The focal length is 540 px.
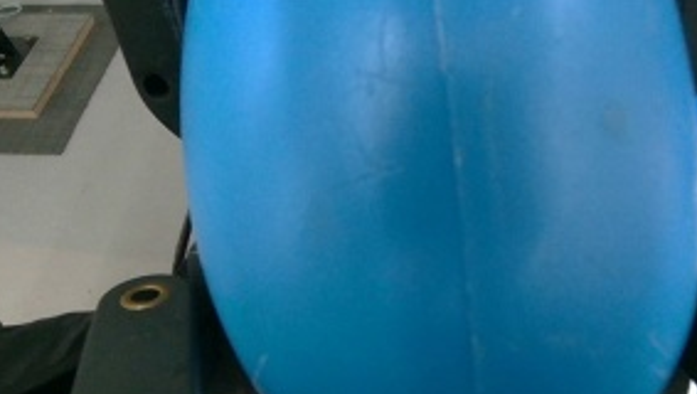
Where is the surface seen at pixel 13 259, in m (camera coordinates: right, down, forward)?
(-0.700, 0.130, 1.161)

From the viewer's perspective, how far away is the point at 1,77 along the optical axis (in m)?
1.461

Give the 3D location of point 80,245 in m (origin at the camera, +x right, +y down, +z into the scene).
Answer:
(-0.570, 0.101, 1.173)

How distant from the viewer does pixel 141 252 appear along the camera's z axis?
45.50 inches

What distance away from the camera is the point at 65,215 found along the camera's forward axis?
4.000 ft

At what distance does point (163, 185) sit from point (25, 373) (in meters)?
0.870

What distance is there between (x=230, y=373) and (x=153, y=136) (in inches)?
53.19

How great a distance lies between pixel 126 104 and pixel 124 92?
0.170 ft

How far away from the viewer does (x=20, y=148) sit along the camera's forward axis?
1.337 metres

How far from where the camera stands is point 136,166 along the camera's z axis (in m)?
1.288

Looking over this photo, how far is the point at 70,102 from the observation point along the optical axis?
1423 mm

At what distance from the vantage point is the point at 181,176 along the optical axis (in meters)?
1.266

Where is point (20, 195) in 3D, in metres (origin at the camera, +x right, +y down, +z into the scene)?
(-0.746, -0.004, 1.256)

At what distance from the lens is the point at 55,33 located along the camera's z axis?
1568mm

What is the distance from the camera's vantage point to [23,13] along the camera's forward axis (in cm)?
163.4
